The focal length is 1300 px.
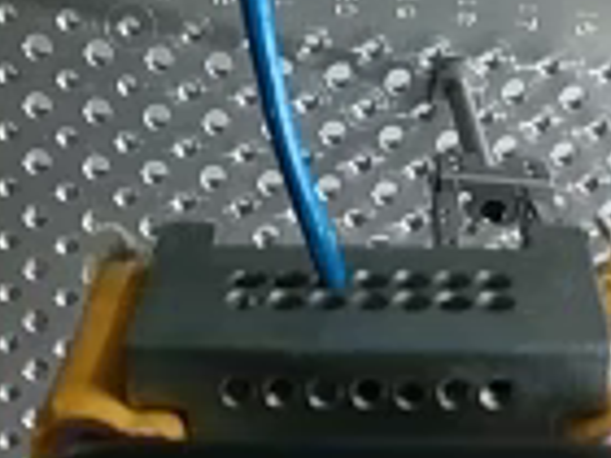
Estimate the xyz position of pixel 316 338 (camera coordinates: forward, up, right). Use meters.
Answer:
(0.119, -0.010, 0.001)

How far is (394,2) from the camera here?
1.407ft

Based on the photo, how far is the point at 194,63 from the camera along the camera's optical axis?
0.438 meters

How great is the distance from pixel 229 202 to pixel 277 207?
17mm

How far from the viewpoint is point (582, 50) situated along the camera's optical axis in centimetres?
43.3

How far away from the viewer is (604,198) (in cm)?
45.2

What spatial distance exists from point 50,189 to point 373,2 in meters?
0.129

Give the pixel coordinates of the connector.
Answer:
[364,329]

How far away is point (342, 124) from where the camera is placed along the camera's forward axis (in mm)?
446

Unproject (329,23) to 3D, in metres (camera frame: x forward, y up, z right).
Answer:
(0.432, 0.068, 0.008)

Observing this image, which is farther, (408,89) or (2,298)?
(2,298)

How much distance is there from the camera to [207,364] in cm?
12.0

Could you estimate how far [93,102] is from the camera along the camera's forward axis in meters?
0.446

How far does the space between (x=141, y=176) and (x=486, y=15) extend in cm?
13.0

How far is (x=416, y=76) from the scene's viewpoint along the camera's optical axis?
1.436ft

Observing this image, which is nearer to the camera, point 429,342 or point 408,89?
point 429,342

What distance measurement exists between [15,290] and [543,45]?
20.5 centimetres
